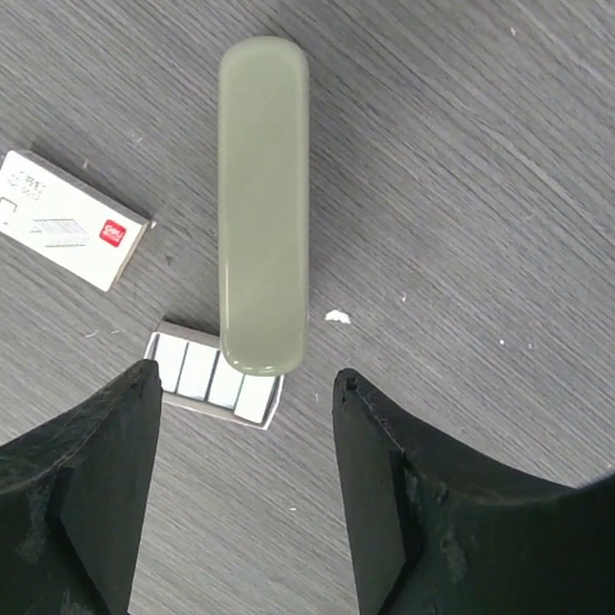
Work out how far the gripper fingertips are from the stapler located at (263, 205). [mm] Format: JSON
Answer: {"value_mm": 55}
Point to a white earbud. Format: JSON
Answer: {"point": null}
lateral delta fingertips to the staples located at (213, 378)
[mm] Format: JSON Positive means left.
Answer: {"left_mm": 15}
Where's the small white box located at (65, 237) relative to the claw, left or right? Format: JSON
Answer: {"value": "left"}
